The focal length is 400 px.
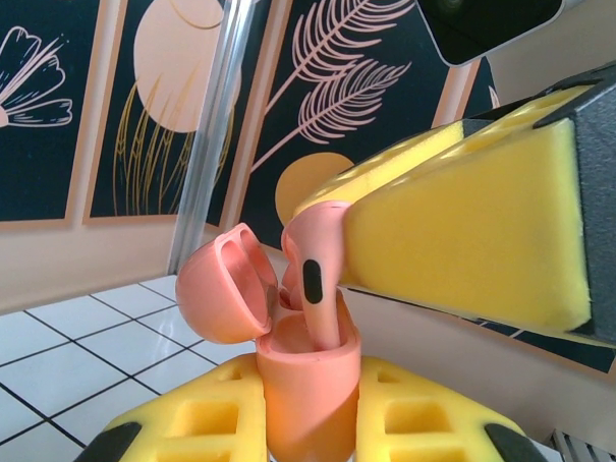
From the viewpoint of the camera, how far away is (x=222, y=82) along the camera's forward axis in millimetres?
785

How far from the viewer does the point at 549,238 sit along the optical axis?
0.063m

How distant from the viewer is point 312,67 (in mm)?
736

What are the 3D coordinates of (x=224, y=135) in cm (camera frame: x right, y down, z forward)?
(-16.8, -19.1, 80.7)

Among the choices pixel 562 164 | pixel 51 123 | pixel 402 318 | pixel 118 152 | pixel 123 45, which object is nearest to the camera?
pixel 562 164

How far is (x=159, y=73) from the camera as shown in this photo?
0.666m

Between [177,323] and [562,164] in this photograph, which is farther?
[177,323]

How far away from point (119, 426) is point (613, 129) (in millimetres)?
95

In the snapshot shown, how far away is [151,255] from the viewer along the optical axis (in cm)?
78.7

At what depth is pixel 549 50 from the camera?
12.7 cm

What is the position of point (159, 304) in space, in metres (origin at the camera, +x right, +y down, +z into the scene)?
(-0.244, 0.121, 0.654)

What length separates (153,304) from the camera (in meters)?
0.646

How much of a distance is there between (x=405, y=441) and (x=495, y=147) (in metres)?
0.049

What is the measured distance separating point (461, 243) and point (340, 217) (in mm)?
21

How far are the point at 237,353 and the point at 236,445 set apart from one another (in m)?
0.536

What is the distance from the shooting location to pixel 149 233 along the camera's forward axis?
30.01 inches

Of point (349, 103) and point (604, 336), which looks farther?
point (349, 103)

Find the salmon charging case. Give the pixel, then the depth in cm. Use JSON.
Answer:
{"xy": [303, 419], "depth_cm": 7.8}

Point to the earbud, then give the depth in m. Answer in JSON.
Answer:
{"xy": [316, 277], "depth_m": 0.075}
